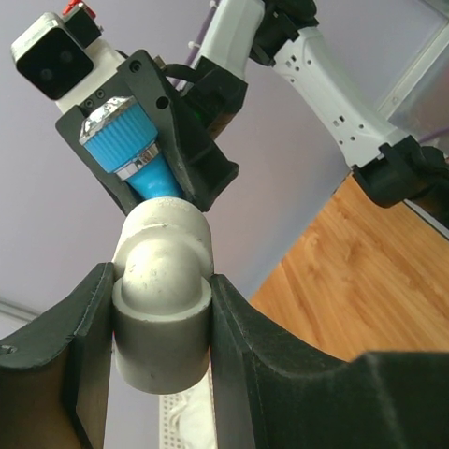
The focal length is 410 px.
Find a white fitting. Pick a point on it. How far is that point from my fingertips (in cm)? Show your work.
Where the fingertips would meet: at (163, 279), depth ~ 14.9 cm
White fitting: at (165, 252), depth ~ 12.9 cm
Ahead = object depth - fingertip depth = 12.9 - 14.9 = -2.0 cm
Right of the fingertips ~ 0.1 cm
Down from the fingertips ~ -1.1 cm
Distance = sqrt(ahead**2 + right**2 + down**2) = sqrt((-2.0)**2 + 0.1**2 + (-1.1)**2) = 2.3 cm
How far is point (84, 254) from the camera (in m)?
0.97
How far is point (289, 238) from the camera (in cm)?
95.5
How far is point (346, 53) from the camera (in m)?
0.74
